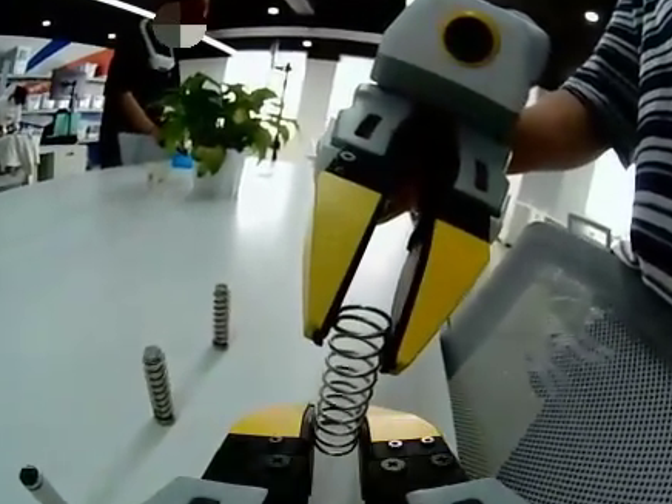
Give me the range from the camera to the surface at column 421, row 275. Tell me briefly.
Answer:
Approximately 0.088 m.
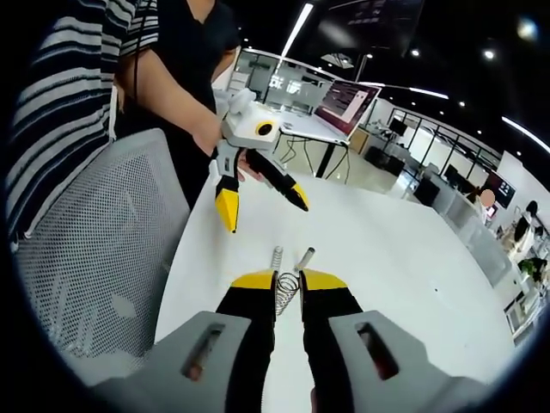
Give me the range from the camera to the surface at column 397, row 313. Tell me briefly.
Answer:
Approximately 0.251 m.
